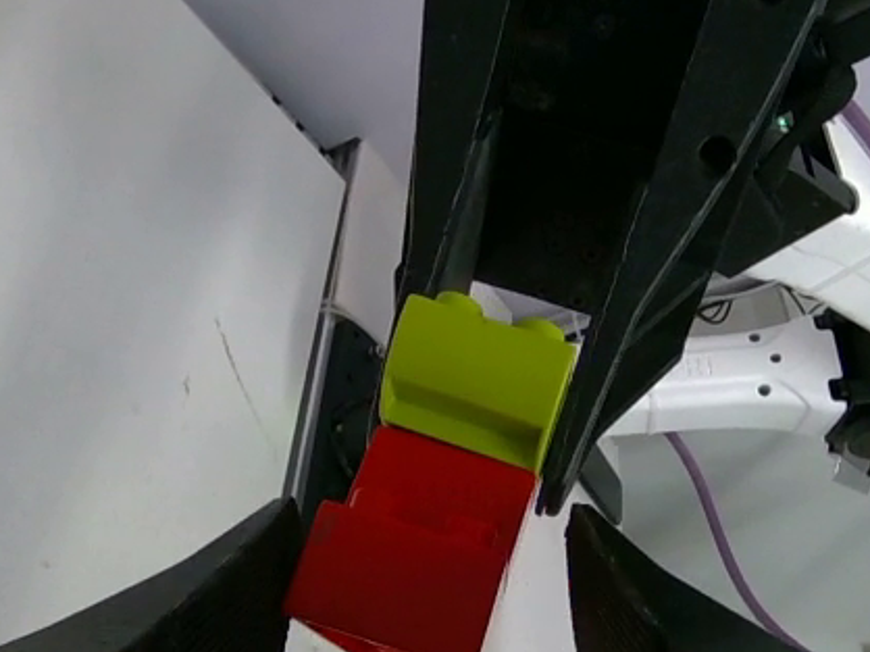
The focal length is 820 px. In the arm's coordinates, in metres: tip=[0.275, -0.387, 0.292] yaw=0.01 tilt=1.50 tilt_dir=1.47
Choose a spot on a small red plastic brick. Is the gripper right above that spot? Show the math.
Small red plastic brick: pixel (411, 559)
Where the gripper would land: (428, 514)
Error right in the picture ≈ -0.011 m
Error up in the picture ≈ -0.014 m
Picture right, in the arm's axes = (cos(yaw), sin(yaw)) = (cos(0.01), sin(0.01)) = (1.000, 0.010)
Picture up, in the arm's axes = (-sin(yaw), cos(yaw)) = (-0.010, 1.000)
Move = error right × picture right + error up × picture up = -0.011 × (1.000, 0.010) + (-0.014) × (-0.010, 1.000) = (-0.011, -0.014) m
Goal = tip + move = (0.275, -0.387) + (-0.011, -0.014) = (0.264, -0.401) m
Distance to move = √((-0.011)² + (-0.014)²) = 0.018 m
Lined up (within 0.02 m)? 0.018 < 0.02, so yes
